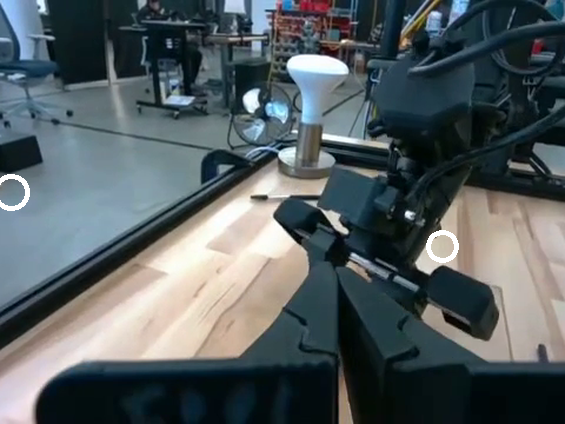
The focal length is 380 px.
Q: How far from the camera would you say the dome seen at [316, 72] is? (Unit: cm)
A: It's about 54.3 centimeters away.
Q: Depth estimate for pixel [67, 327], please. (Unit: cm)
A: Somewhere near 30.9 centimeters.
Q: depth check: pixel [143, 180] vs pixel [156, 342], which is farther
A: My answer is pixel [143, 180].
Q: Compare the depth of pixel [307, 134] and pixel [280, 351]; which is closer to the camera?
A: Pixel [280, 351] is the nearer one.
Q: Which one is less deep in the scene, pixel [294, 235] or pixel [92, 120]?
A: The nearer one is pixel [294, 235].
